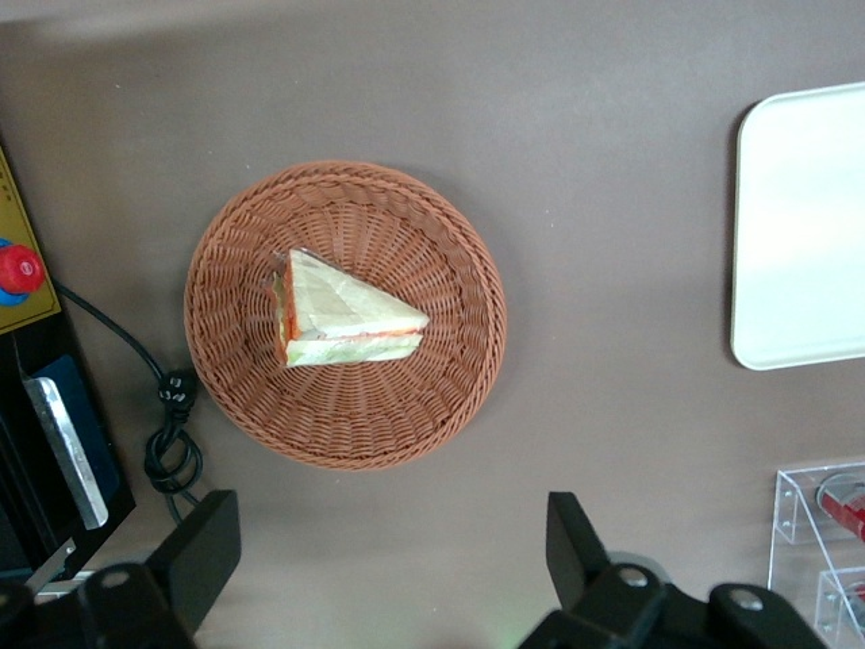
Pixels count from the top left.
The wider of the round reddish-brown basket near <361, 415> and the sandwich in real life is the round reddish-brown basket.
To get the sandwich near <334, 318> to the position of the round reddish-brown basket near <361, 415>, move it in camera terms 4mm to the right, 99mm down and 124mm forward.
